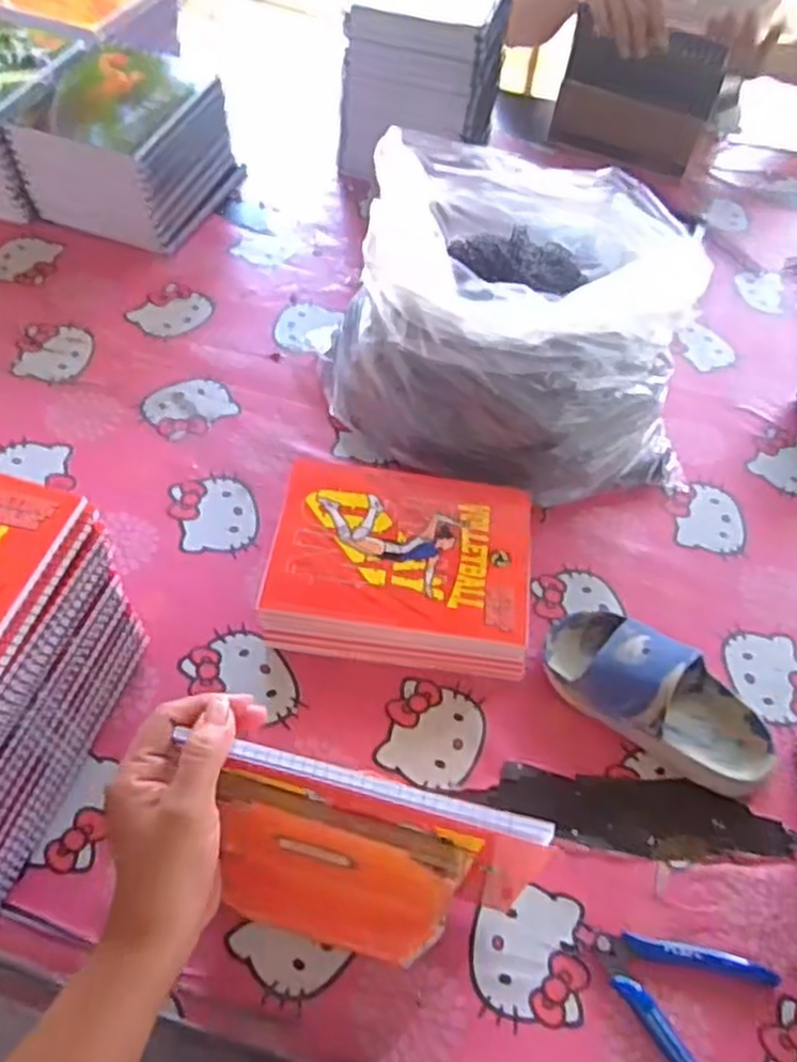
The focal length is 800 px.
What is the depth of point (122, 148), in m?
0.834
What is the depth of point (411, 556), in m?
0.606
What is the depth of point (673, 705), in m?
0.545
